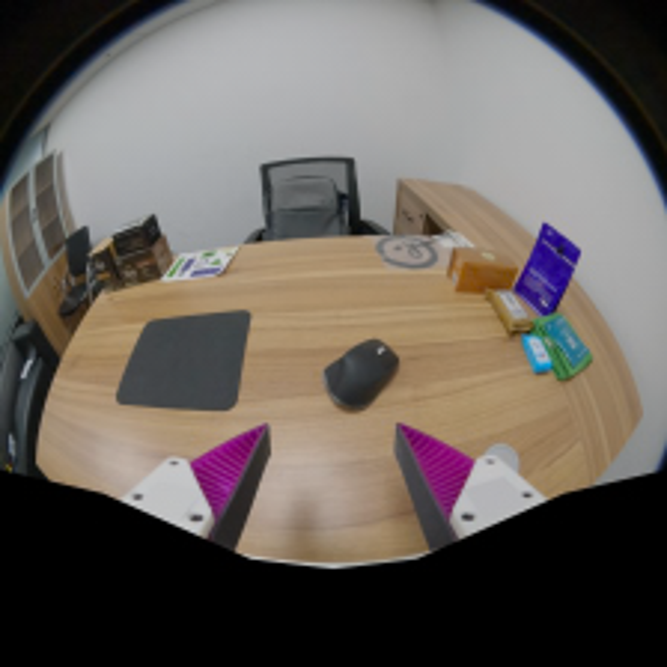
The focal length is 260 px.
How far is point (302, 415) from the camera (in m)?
0.34
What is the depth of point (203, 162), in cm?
130.9
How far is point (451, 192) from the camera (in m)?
1.11
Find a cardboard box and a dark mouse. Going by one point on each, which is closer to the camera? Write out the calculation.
Cardboard box: at (471, 269), depth ≈ 47.1 cm
Dark mouse: at (352, 379), depth ≈ 32.9 cm
Depths: 32.9 < 47.1
Closer: dark mouse
